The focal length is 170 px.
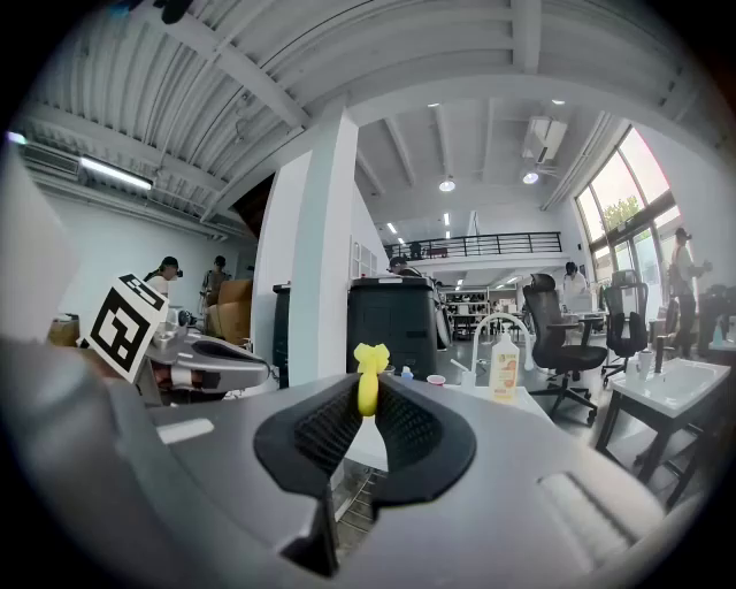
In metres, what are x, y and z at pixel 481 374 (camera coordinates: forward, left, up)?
(1.953, -1.454, -1.156)

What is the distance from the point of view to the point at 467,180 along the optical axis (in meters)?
4.883

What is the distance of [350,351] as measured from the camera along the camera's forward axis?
3.245 ft

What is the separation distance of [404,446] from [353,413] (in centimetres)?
3.7

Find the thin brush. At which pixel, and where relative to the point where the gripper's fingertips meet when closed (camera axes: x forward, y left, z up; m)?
(368, 385), offset (-0.009, -0.005, -0.007)

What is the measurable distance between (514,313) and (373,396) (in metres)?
5.842

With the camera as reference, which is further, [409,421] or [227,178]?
[227,178]

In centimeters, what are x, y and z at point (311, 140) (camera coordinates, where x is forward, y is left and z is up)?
(125.4, 56.0, 134.5)

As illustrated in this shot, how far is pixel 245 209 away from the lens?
7.271 ft

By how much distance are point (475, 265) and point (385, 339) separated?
215.54 inches

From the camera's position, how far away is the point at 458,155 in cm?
403.7

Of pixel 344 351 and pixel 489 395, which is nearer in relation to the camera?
pixel 489 395

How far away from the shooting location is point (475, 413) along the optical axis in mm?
53

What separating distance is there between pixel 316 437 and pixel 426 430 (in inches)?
1.90

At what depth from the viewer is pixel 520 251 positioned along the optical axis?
4.635 m

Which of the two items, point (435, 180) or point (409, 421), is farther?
point (435, 180)

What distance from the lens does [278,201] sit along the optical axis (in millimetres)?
1553

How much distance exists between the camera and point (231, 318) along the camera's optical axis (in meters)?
1.329
